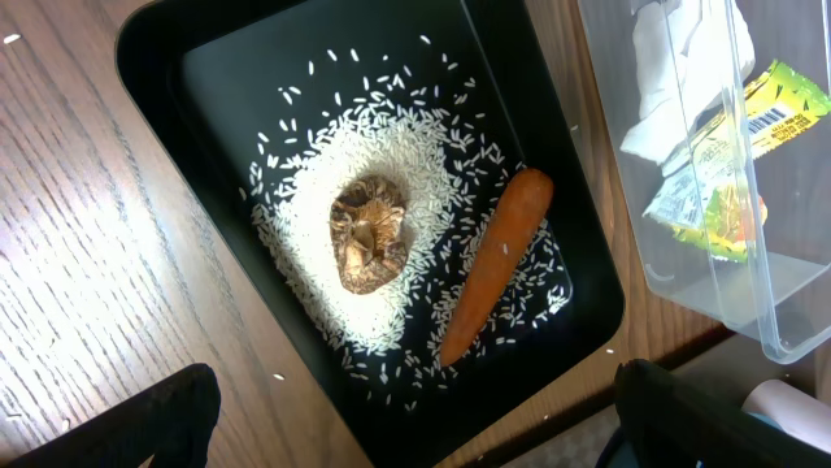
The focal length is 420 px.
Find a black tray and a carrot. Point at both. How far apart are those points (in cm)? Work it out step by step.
Black tray: at (483, 30), depth ≈ 24.6 cm
Carrot: at (517, 216), depth ≈ 25.2 cm
Difference across the image ≈ 11.1 cm
Depth difference = 25.2 − 24.6 = 0.6 cm
Total distance = √(difference across the image² + depth difference²) = √(11.1² + 0.6²) = 11.1 cm
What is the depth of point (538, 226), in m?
0.261
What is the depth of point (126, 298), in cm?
22.0
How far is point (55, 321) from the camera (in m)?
0.213
